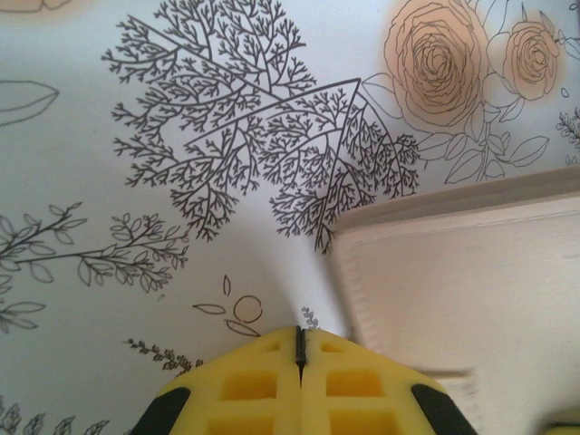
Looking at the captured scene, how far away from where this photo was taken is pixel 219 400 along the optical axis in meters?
0.063

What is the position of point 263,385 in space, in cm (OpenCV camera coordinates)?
(-0.6, 3.5, 7.3)

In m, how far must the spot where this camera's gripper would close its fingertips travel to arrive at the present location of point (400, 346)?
0.031

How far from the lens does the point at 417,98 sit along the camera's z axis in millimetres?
104

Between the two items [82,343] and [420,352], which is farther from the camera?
[420,352]

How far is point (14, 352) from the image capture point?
2.83 inches

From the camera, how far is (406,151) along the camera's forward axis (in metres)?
0.104

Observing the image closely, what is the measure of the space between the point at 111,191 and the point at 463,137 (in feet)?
0.335

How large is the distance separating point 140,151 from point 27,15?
0.032 m

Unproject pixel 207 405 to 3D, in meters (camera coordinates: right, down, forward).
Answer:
(-0.015, 0.032, 0.060)

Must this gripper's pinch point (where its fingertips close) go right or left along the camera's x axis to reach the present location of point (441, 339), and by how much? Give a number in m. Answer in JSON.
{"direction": "right", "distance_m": 0.041}

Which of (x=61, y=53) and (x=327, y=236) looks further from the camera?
(x=327, y=236)

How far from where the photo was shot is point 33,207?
2.79 inches

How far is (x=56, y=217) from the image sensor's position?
0.073 meters

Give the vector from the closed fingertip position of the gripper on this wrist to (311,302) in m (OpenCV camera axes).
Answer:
(0.003, -0.011, 0.002)

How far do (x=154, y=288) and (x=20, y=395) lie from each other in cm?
3.3

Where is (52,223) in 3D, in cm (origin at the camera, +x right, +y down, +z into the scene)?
(-5.0, 0.1, 7.2)

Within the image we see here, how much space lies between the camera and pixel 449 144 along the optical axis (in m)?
0.110

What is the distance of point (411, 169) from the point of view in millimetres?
105

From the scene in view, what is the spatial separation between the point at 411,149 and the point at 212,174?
0.059 metres

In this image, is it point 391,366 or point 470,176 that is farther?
point 470,176

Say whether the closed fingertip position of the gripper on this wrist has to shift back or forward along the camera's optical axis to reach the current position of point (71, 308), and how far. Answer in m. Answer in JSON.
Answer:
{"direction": "back", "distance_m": 0.019}

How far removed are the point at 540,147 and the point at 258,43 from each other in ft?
0.349

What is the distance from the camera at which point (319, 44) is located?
0.298ft

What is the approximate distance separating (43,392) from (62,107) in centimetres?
6.0
